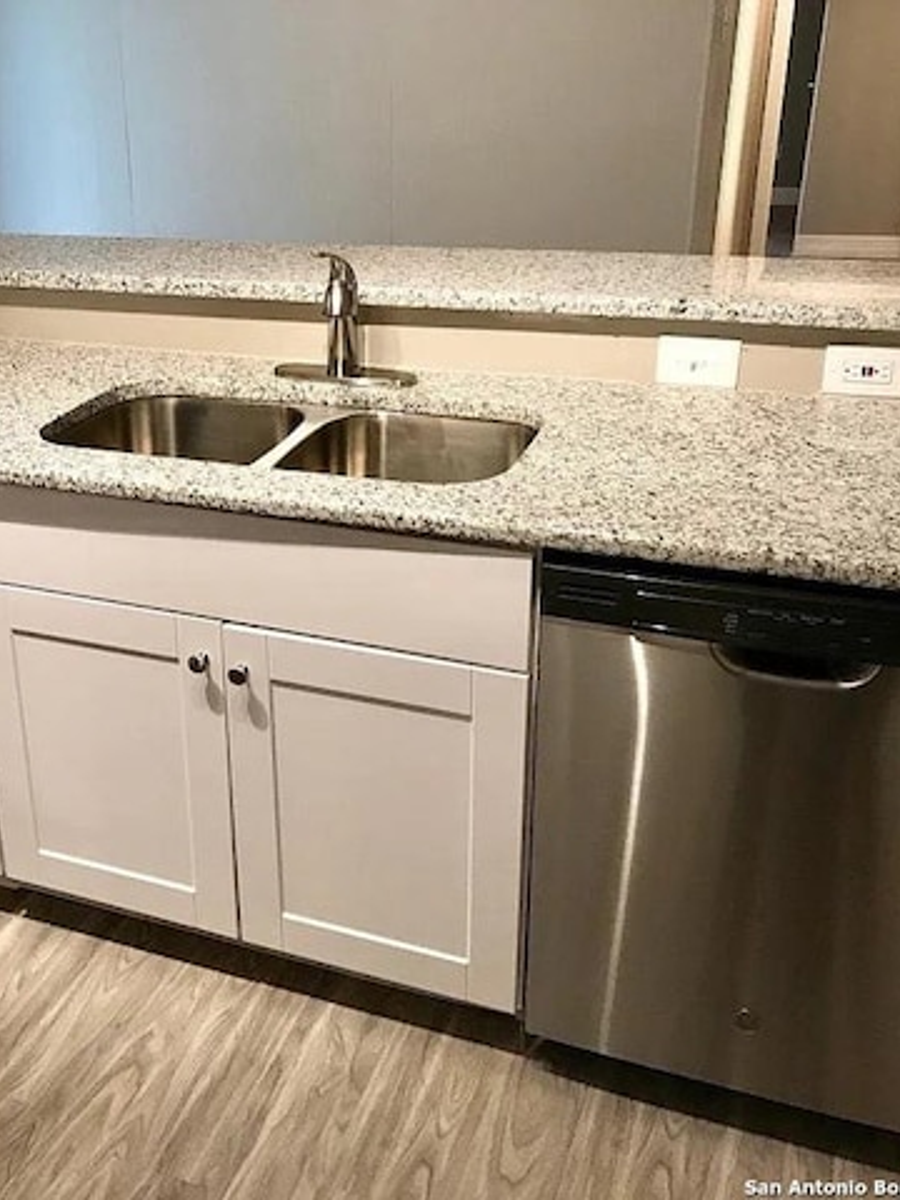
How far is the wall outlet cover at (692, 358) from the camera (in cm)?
207.6
